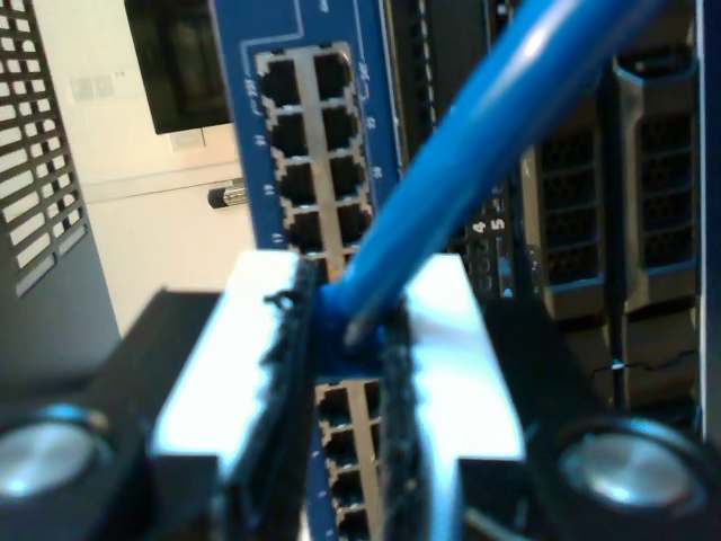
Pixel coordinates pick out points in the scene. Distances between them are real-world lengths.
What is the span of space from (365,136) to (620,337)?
10.2 centimetres

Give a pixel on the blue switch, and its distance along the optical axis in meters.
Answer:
[265, 135], 0.195 meters

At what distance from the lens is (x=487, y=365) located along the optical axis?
3.07 inches

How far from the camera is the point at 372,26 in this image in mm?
192

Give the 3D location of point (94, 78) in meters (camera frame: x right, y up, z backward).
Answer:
(-0.950, 0.656, -2.391)

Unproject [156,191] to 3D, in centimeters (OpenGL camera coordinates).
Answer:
(-78.2, 28.4, -253.4)

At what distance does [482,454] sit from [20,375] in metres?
0.395

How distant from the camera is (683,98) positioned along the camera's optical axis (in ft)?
0.646

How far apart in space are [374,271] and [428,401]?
20mm

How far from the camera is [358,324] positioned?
0.308ft

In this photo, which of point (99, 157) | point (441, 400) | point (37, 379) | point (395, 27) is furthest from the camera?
point (99, 157)

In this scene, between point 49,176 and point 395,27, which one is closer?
point 395,27

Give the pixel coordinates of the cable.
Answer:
[496,125]

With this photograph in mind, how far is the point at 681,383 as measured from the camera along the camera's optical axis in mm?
224

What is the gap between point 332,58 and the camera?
19.3 centimetres

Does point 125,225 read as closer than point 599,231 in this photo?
No

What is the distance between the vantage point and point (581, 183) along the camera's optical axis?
0.669 ft

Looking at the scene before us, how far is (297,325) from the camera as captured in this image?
87mm
